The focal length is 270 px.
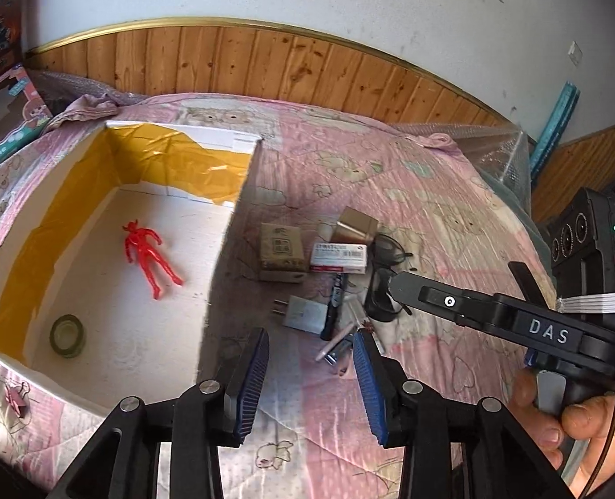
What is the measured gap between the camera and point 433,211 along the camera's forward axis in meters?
0.507

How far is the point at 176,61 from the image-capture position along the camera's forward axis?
485mm

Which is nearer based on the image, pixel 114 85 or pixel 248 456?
pixel 248 456

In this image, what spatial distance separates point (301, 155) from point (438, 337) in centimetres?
39.3

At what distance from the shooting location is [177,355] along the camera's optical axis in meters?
0.226

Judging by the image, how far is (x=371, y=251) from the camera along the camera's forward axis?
14.66 inches

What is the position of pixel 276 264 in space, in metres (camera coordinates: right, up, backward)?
(-0.034, -0.017, -0.302)

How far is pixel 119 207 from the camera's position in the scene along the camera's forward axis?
12.23 inches

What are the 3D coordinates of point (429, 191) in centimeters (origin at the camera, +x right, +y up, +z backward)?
(26.9, 13.2, -55.6)

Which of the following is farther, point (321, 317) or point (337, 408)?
point (321, 317)

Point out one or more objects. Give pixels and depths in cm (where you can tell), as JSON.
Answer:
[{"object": "plug", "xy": [304, 312], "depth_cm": 28.6}, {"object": "carton", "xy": [281, 252], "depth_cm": 31.4}, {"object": "pen", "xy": [335, 303], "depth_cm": 30.2}, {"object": "clip", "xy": [17, 397]}, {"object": "packet", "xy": [339, 259], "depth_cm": 32.9}, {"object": "cube", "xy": [355, 225], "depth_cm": 34.5}]

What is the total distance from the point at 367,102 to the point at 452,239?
1.470 feet

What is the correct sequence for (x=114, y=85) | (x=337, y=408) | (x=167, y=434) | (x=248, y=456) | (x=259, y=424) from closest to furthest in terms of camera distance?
(x=167, y=434)
(x=248, y=456)
(x=259, y=424)
(x=337, y=408)
(x=114, y=85)

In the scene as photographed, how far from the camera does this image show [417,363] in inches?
11.15

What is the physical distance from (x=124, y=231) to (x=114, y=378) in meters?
0.184

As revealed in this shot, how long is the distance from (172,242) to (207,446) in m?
0.292

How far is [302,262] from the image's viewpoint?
31.3 centimetres

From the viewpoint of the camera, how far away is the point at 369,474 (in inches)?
7.59
